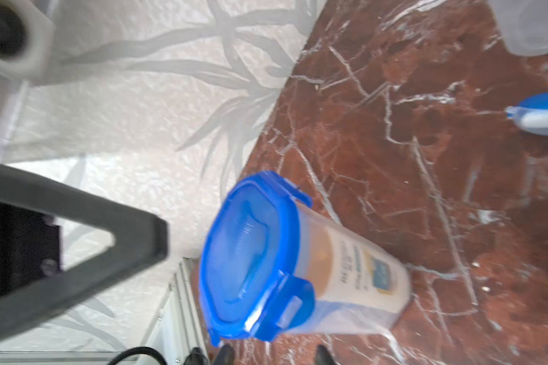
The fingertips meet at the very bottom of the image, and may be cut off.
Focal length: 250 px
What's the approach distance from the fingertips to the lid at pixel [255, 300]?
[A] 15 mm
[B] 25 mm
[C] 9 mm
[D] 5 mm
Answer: B
